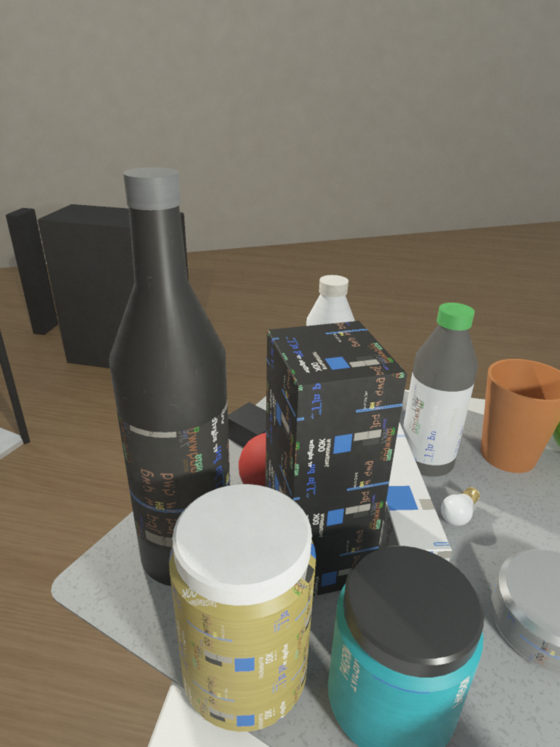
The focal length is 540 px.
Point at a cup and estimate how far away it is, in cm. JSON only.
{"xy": [518, 416], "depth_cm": 50.6}
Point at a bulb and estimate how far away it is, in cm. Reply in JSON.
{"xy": [459, 506], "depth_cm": 47.0}
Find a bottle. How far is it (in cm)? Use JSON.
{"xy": [166, 375], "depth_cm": 32.7}
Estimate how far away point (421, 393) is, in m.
0.503
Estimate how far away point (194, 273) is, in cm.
278.4
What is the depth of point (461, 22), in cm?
293.5
